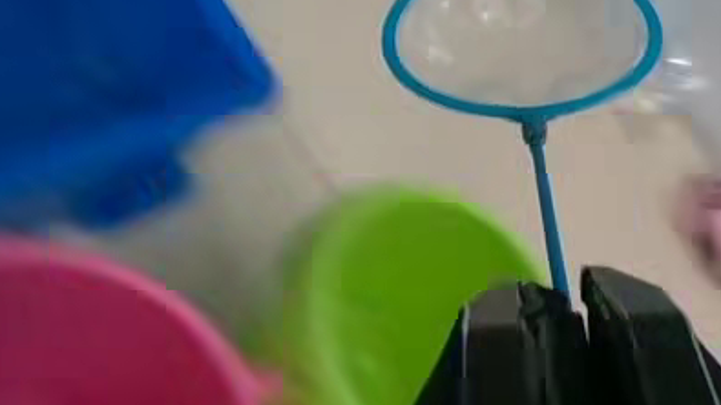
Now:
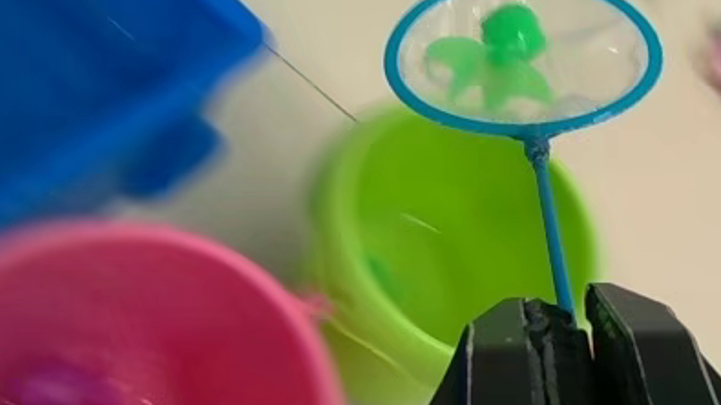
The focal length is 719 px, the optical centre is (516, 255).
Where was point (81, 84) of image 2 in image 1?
[59, 103]
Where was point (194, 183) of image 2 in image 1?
[152, 226]
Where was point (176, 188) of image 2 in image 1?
[131, 227]
